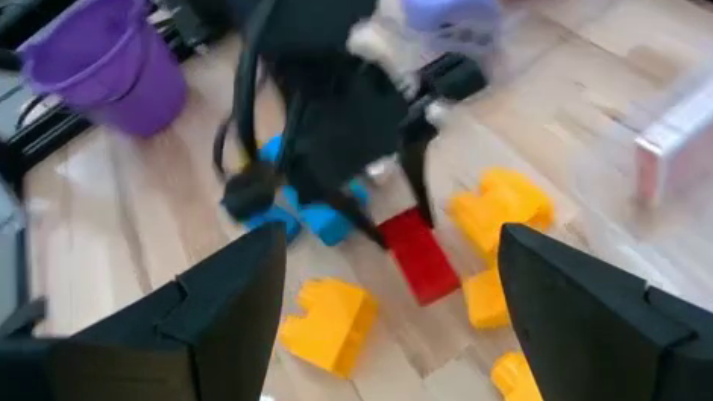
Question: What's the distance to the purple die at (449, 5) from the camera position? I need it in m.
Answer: The purple die at (449, 5) is at a depth of 0.445 m.

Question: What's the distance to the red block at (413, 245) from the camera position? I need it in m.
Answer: The red block at (413, 245) is at a depth of 0.344 m.

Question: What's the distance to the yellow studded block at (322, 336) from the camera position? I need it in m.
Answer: The yellow studded block at (322, 336) is at a depth of 0.365 m.

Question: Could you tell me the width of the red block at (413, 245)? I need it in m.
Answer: In reality, the red block at (413, 245) is 0.031 m wide.

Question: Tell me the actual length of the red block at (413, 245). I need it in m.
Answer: Measured along its longest side, the red block at (413, 245) is about 0.063 m.

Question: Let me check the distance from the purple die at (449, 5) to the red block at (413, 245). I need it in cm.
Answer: The vector from the purple die at (449, 5) to the red block at (413, 245) has a length of 22.7 cm.

